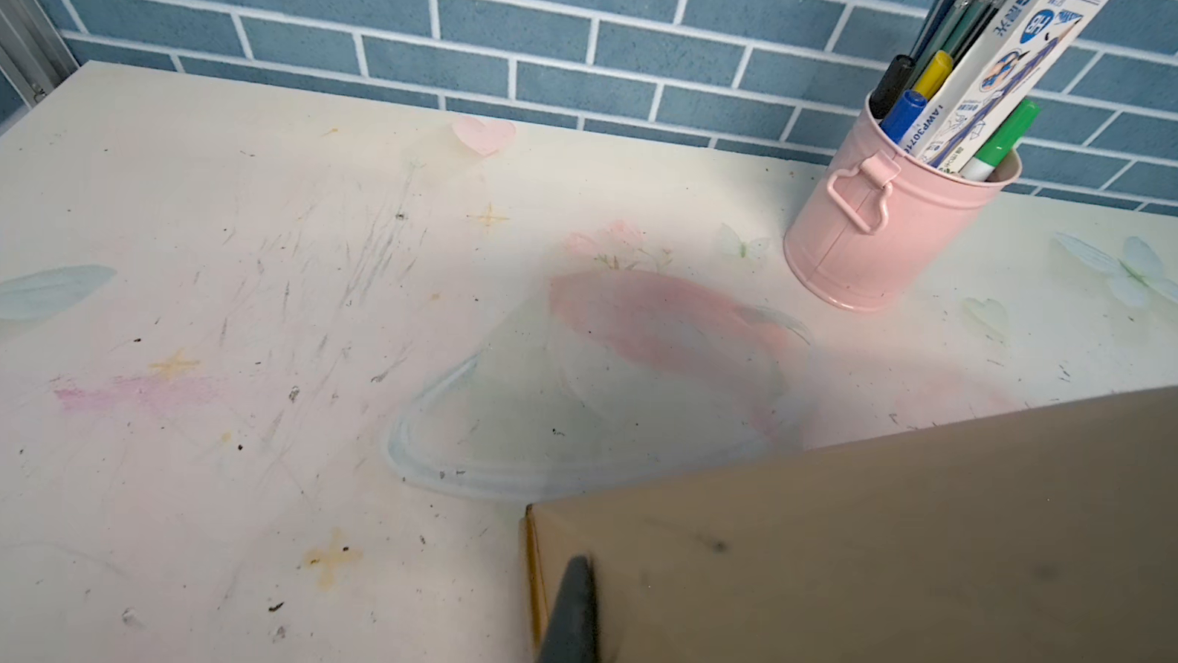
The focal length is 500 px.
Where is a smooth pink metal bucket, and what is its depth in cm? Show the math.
Pixel: (884, 213)
Endpoints: (828, 171), (948, 242)
Span in pixels = sqrt((948 - 828)^2 + (242 - 171)^2) = 139 px
Real span: about 8.7 cm
Distance from the camera = focal length * real span / span in pixels = 500 * 8.7 / 139 = 31.3 cm
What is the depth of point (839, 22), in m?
0.396
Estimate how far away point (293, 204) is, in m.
0.354
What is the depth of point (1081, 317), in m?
0.413
